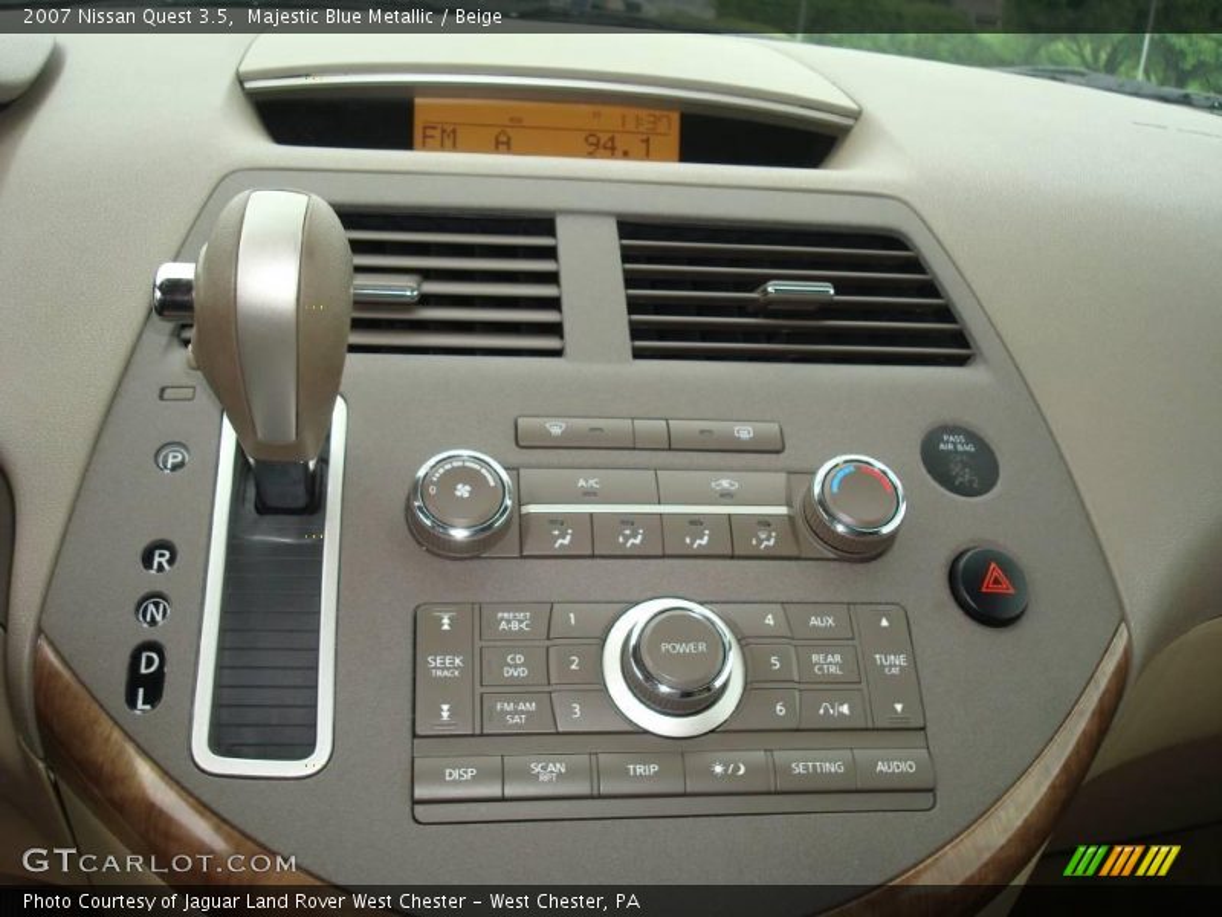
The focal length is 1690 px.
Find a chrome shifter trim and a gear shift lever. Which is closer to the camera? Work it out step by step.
Chrome shifter trim: pixel (323, 624), depth ≈ 67.4 cm
Gear shift lever: pixel (269, 329), depth ≈ 60.3 cm
Depths: 60.3 < 67.4
Answer: gear shift lever
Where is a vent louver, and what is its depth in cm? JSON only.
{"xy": [452, 285], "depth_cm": 76.7}
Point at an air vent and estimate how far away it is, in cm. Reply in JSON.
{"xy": [782, 298], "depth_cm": 78.7}
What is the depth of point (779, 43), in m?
0.975
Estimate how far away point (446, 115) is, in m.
0.859
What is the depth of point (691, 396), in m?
0.749
